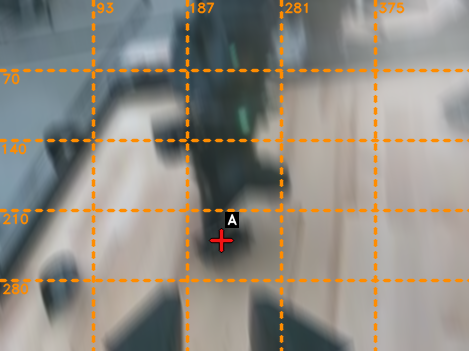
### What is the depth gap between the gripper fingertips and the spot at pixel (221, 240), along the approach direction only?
The forward offset of the spot at pixel (221, 240) from the gripper's fingertips along the gripper's pointing direction is 37.9cm.

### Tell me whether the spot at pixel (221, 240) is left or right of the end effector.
Aligning the TCP with the spot at pixel (221, 240) requires a shift to the right.

